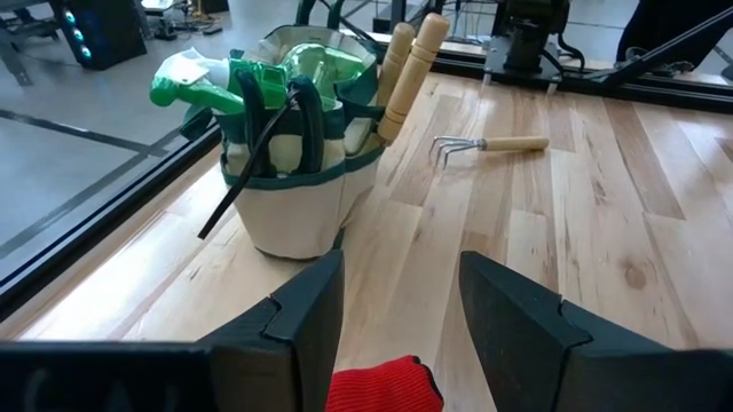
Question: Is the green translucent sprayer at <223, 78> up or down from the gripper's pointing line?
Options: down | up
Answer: up

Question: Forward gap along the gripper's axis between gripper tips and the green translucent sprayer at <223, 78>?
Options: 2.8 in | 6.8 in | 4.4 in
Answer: 6.8 in

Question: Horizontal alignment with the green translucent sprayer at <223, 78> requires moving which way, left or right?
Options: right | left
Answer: left

